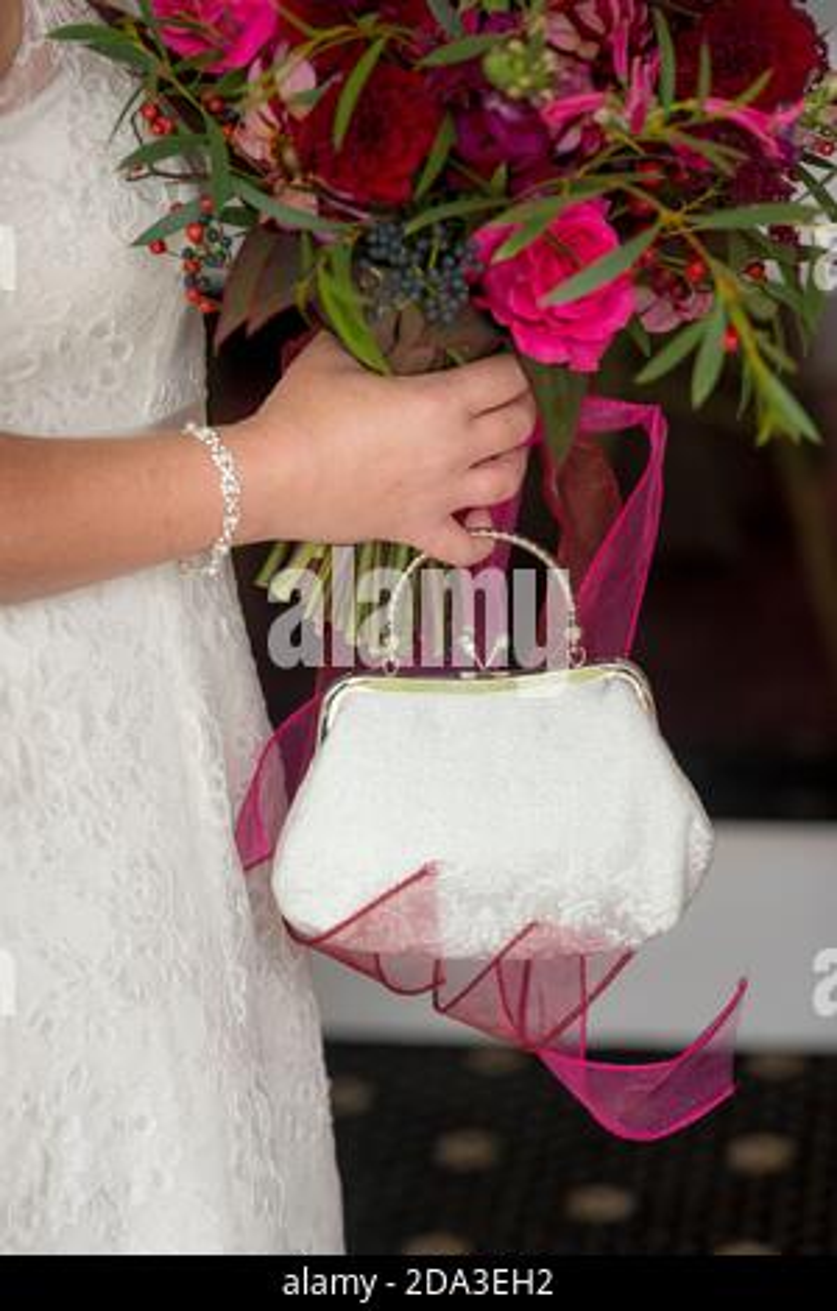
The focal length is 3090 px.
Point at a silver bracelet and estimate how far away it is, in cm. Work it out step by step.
Location: (227, 497)
Opposite edges: (216, 430), (216, 576)
Span in pixels = 576 − 430 = 146 px
Physical span ≈ 6.6 cm
Depth = focal length × physical span ÷ span in pixels = 3090 × 6.6 ÷ 146 = 139.7 cm
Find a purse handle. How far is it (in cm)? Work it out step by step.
Location: (511, 542)
Opposite edges: (389, 603), (570, 589)
Span in pixels = √((570 − 389)² + (603 − 589)²) = 182 px
Physical span ≈ 8.4 cm
Depth = focal length × physical span ÷ span in pixels = 3090 × 8.4 ÷ 182 = 142.6 cm
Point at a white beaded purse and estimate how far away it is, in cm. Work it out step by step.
Location: (492, 810)
Opposite edges: (285, 821), (698, 799)
Span in pixels = √((698 − 285)² + (821 − 799)²) = 414 px
Physical span ≈ 18.6 cm
Depth = focal length × physical span ÷ span in pixels = 3090 × 18.6 ÷ 414 = 138.8 cm
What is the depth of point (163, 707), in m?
1.457
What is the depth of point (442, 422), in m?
1.359
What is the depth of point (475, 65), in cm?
126.5
